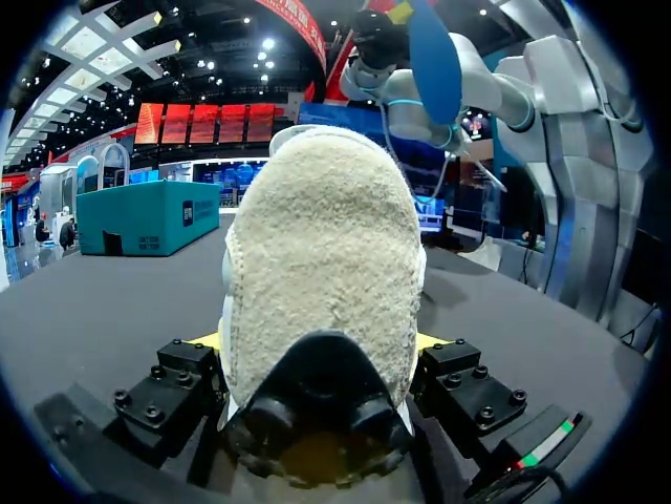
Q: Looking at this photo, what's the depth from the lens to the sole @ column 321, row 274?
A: 0.05 metres
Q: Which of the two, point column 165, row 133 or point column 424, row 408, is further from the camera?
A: Point column 165, row 133
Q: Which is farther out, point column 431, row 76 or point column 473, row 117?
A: Point column 473, row 117
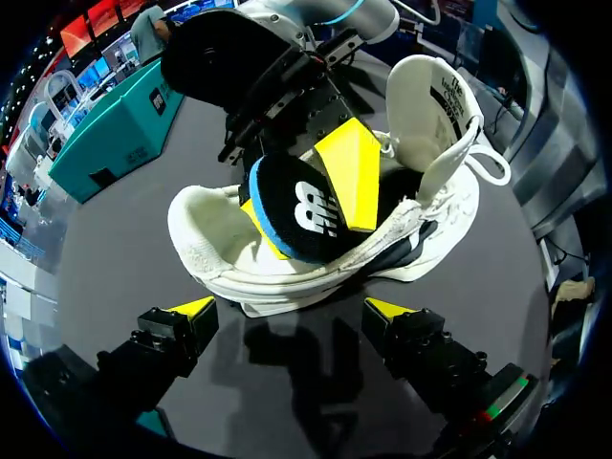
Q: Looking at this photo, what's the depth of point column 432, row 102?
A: 0.07 metres
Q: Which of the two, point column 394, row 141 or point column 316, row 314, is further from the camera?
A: Point column 316, row 314
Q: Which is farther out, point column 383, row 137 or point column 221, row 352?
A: Point column 221, row 352
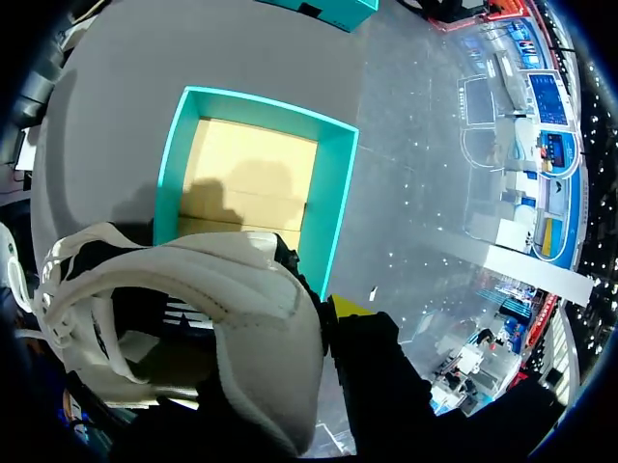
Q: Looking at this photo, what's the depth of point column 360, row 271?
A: 0.58 metres
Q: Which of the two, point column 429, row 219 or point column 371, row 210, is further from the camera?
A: Point column 429, row 219
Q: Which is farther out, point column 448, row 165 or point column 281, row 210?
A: Point column 448, row 165
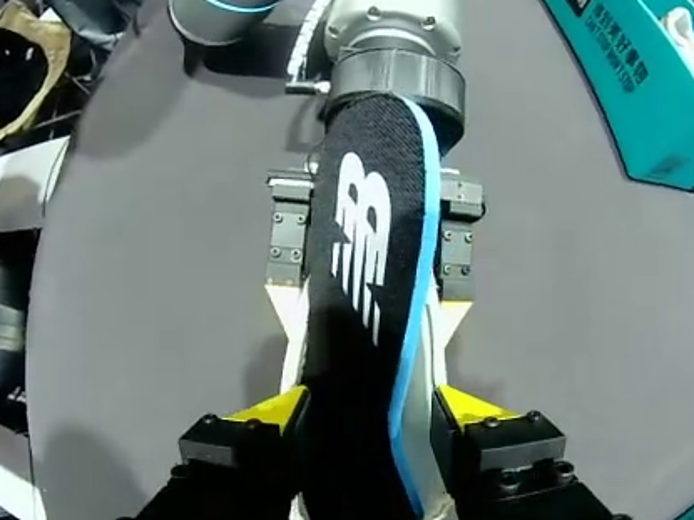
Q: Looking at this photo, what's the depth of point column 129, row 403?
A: 0.22 metres
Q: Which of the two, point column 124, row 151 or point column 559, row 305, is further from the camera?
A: Point column 124, row 151
